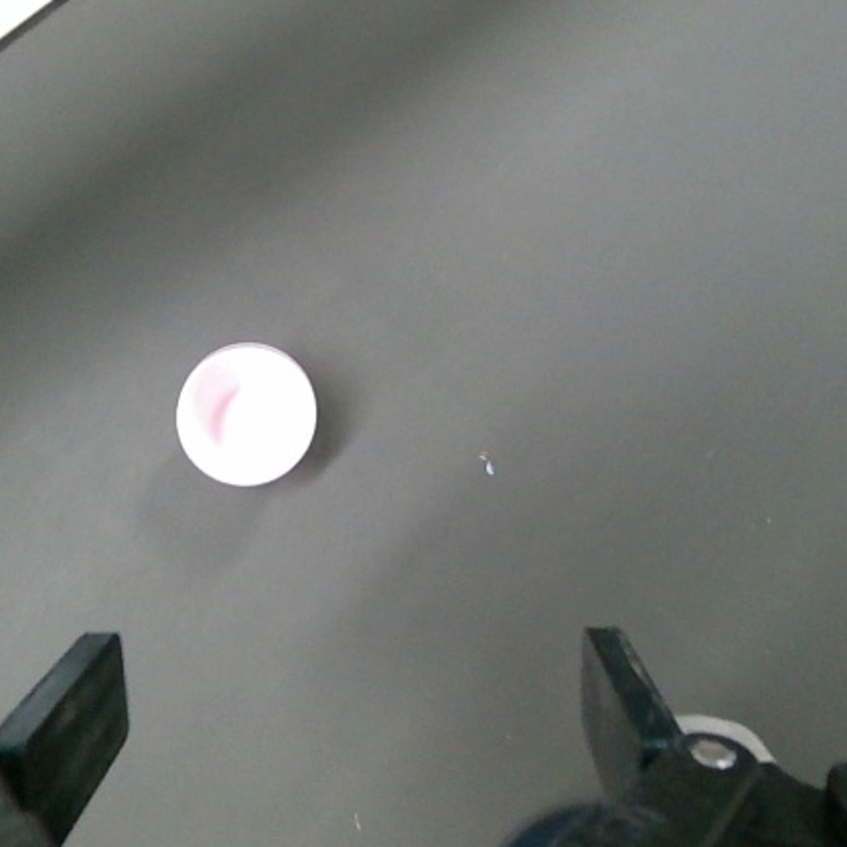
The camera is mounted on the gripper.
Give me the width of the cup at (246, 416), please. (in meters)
0.078 m
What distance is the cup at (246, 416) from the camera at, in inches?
18.5 in
